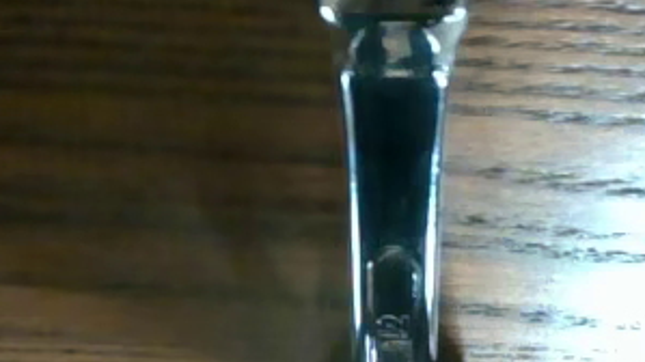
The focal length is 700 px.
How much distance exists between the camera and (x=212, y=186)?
0.086 meters

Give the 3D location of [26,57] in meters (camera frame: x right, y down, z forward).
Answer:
(-0.033, -0.014, 0.081)

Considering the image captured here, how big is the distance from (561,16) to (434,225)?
0.028 metres

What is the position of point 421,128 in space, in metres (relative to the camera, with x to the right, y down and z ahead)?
(0.011, -0.006, 0.077)

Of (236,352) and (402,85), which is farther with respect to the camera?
(236,352)

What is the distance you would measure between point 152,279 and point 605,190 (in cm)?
5.8

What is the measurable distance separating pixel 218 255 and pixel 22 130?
27 millimetres

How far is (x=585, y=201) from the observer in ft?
0.267

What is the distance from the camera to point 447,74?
0.075 m

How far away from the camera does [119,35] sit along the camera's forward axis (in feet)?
0.257

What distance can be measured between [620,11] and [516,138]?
0.018m

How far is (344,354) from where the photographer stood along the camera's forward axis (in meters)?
0.095

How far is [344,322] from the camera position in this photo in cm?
9.3

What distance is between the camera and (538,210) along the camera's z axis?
3.25 inches

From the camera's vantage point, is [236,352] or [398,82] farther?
[236,352]

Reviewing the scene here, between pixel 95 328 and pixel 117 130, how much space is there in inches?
1.19

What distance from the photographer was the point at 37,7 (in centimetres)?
7.8

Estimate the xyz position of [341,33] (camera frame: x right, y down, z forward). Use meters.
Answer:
(0.002, -0.016, 0.074)

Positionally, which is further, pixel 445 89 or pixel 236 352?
pixel 236 352

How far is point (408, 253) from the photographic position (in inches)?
3.24

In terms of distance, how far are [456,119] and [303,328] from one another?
3.6 cm
